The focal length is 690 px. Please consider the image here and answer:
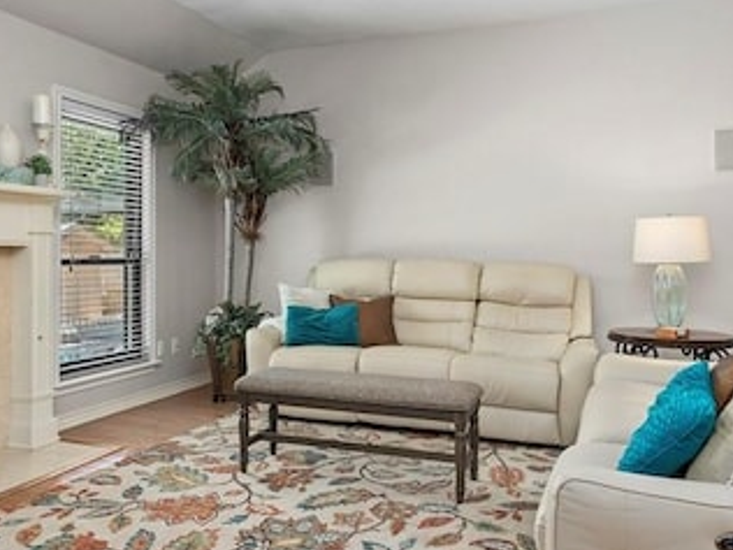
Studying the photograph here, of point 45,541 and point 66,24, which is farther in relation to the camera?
point 66,24

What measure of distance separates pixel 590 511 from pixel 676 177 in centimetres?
353

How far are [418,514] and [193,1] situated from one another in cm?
333

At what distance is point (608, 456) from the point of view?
2073 millimetres

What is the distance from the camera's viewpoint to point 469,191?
501 cm

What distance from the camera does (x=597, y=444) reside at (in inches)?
88.3

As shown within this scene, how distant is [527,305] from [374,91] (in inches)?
79.0

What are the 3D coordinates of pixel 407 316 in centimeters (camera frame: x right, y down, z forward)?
(27, 28, 467)

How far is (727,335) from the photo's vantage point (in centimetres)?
411

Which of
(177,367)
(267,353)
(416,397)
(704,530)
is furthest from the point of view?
(177,367)

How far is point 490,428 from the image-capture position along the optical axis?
3915 millimetres

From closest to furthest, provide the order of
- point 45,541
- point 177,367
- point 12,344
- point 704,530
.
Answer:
point 704,530
point 45,541
point 12,344
point 177,367

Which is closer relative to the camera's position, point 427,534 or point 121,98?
point 427,534

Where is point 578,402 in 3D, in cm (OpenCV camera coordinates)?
(113, 68, 377)

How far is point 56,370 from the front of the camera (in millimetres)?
4100

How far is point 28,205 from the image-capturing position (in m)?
3.67

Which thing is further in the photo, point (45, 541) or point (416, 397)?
point (416, 397)

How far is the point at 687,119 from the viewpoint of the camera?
450 centimetres

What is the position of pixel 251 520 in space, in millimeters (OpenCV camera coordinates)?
(-457, 969, 2733)

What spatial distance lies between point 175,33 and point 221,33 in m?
0.42

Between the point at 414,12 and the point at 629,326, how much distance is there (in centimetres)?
251

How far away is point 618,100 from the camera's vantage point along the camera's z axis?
464 cm

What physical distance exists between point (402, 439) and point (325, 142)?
2.48 metres
